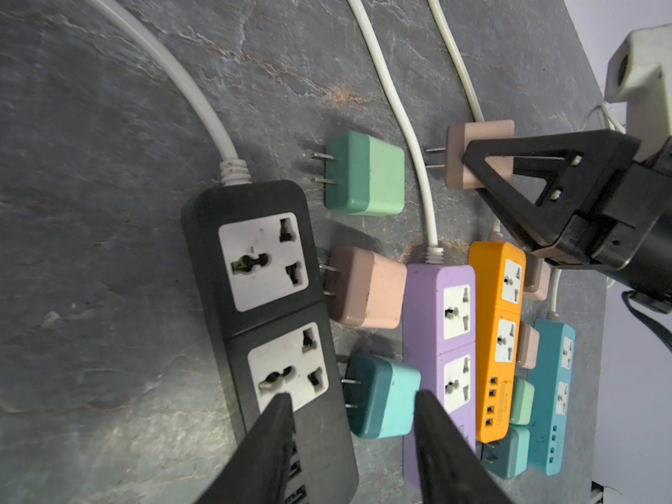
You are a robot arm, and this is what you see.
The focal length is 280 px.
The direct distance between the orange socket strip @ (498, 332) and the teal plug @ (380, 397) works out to 13.4 cm.
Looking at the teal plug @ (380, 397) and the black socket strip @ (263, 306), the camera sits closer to the black socket strip.
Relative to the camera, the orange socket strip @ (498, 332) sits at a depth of 23.8 cm.
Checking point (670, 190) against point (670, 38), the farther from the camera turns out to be point (670, 38).
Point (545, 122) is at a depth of 36.7 cm.
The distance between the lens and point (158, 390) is 13.0 cm.
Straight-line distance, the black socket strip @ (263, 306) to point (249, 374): 2.7 cm.
